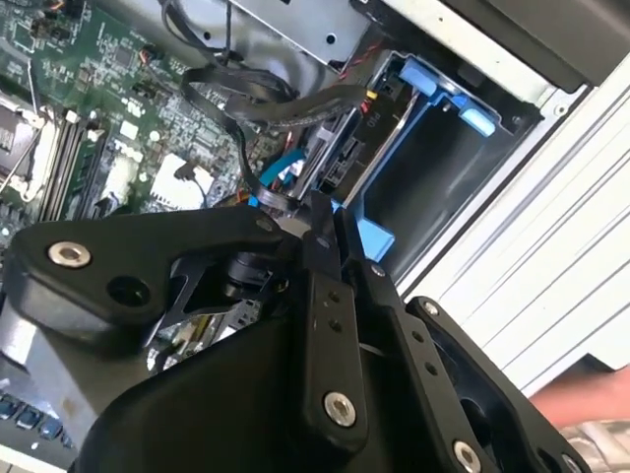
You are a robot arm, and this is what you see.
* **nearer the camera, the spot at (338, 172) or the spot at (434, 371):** spot at (434, 371)
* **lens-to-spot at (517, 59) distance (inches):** 6
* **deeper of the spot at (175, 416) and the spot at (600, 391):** spot at (600, 391)
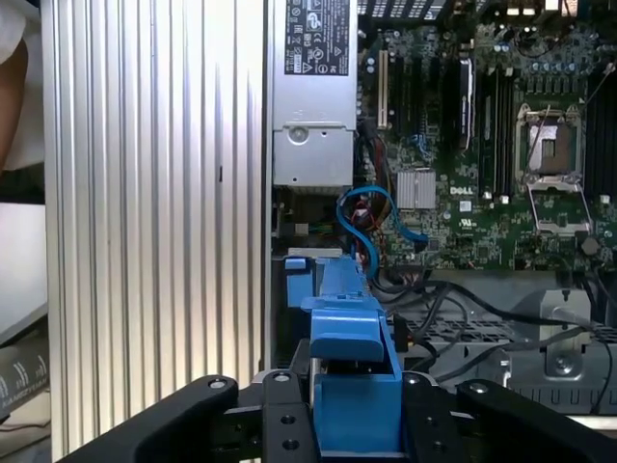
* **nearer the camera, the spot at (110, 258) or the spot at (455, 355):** spot at (455, 355)
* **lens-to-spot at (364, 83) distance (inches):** 17
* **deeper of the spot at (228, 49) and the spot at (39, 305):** spot at (39, 305)
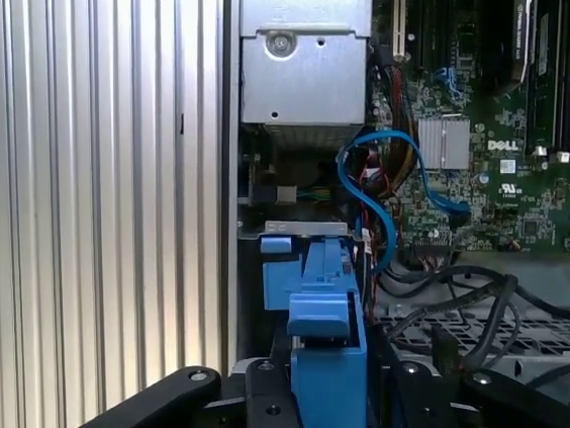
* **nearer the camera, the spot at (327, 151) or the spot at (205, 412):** spot at (205, 412)
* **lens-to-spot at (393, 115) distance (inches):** 11
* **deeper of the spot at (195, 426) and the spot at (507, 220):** spot at (507, 220)
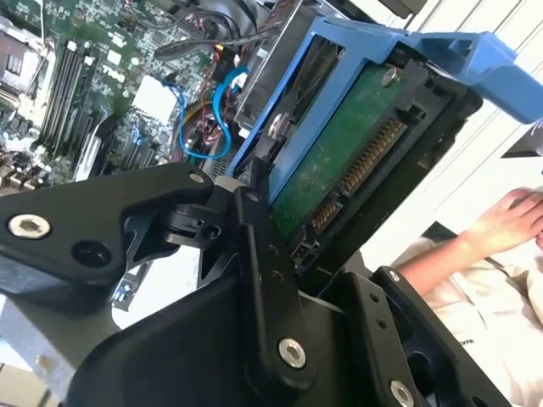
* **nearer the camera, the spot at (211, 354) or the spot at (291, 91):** spot at (211, 354)
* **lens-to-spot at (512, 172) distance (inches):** 23
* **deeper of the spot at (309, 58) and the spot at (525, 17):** spot at (525, 17)
